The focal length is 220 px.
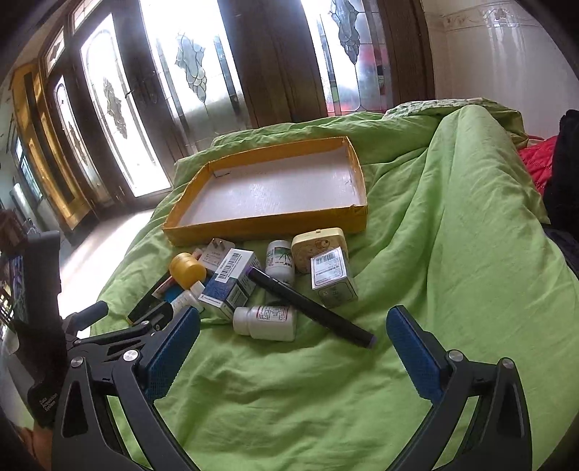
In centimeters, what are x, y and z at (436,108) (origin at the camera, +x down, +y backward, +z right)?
(-28.7, -32.9, 30.6)

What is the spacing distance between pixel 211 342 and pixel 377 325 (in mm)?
165

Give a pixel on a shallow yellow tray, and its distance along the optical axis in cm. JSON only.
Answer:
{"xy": [260, 228], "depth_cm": 28.6}

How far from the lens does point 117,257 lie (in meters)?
1.297

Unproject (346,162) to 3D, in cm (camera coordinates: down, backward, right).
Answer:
(-15.5, -39.1, 10.5)

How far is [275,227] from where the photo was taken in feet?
0.925

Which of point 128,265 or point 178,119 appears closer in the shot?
point 128,265

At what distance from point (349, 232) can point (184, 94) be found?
133.7 centimetres

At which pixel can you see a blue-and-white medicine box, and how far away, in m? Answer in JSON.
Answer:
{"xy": [229, 281], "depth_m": 0.222}

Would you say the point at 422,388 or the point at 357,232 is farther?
the point at 357,232

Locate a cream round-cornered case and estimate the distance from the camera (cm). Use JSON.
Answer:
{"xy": [318, 248], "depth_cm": 24.4}

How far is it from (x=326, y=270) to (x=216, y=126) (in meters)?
1.270

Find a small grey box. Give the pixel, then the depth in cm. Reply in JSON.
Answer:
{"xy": [333, 279], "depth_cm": 19.4}

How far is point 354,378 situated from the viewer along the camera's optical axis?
16.7 centimetres

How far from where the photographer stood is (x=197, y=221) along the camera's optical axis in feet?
1.221

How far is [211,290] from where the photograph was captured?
218mm

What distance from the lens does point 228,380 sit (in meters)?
0.167

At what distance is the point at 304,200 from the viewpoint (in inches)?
13.56

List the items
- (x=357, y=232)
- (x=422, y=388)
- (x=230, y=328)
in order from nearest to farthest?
(x=422, y=388) < (x=230, y=328) < (x=357, y=232)

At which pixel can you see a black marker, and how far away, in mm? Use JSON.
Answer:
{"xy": [311, 308], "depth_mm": 199}

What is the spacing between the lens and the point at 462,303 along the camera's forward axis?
0.118 meters

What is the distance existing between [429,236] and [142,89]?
165.7 centimetres
